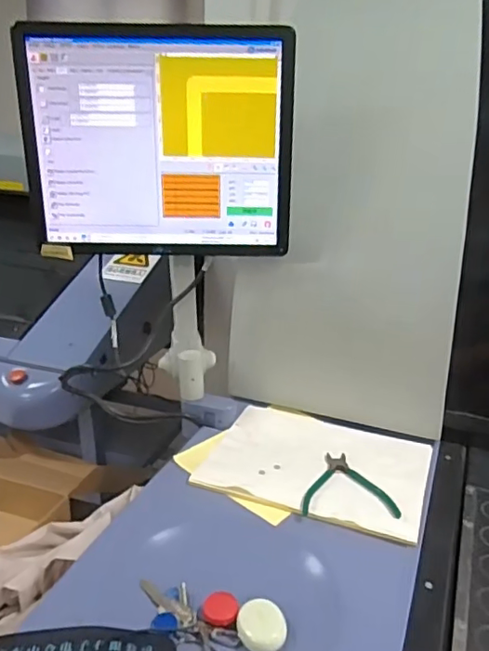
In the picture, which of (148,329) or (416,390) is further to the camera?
(148,329)

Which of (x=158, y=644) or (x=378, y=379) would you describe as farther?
(x=378, y=379)

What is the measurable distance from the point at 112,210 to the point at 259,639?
1.917 feet

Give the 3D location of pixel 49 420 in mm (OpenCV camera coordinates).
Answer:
(-505, 246, 1451)

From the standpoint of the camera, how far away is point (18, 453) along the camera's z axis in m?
1.378

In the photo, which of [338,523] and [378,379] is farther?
[378,379]

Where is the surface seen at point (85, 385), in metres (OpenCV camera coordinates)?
(-0.423, 0.161, 1.492)

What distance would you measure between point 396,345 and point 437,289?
0.366 ft

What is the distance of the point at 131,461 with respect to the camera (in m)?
1.795

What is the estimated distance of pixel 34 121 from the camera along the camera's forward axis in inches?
30.42

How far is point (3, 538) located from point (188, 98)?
0.890 metres

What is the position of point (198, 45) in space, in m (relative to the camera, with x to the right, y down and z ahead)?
(-0.060, -0.368, 0.739)

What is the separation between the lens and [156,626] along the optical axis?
0.586 m

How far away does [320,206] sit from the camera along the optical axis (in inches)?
35.19

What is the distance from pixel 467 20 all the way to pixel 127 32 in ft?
1.768

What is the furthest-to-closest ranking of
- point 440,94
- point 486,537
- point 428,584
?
point 440,94 → point 486,537 → point 428,584

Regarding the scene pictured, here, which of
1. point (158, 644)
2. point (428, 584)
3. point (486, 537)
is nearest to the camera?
point (158, 644)

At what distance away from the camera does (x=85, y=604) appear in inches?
23.31

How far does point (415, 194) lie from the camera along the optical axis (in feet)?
2.777

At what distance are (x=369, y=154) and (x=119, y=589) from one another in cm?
69.7

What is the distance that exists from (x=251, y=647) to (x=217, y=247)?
1.720ft

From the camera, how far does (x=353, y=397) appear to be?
94.1cm

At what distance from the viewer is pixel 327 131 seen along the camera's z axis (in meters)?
0.879
